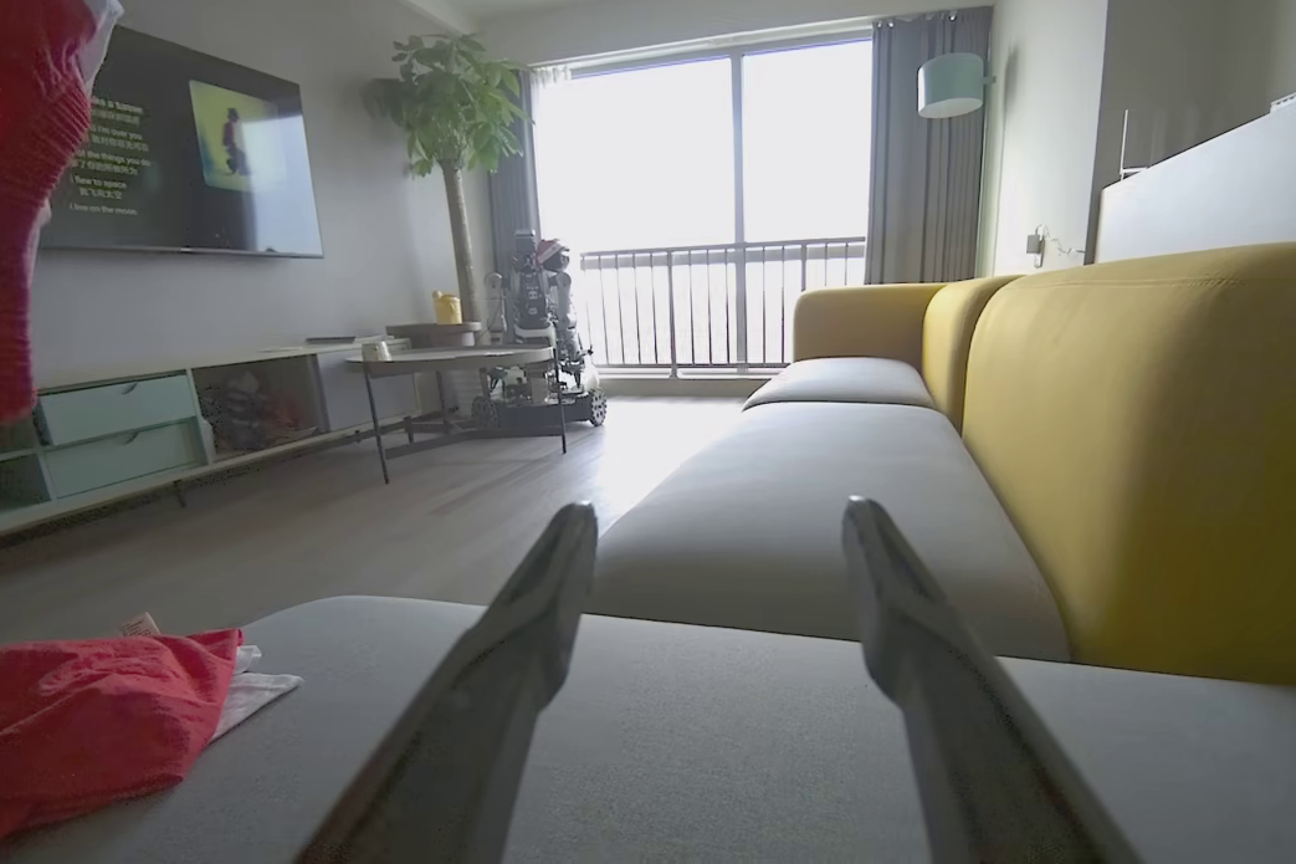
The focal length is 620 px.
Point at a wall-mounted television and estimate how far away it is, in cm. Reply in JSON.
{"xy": [187, 182], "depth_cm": 204.5}
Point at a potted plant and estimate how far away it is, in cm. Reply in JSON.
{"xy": [451, 95], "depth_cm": 285.4}
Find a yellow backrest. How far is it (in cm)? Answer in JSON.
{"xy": [1235, 408], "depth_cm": 45.8}
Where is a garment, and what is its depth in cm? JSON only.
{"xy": [81, 735], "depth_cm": 32.8}
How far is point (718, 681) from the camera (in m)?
0.424
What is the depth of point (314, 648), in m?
0.497
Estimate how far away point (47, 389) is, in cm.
158.9
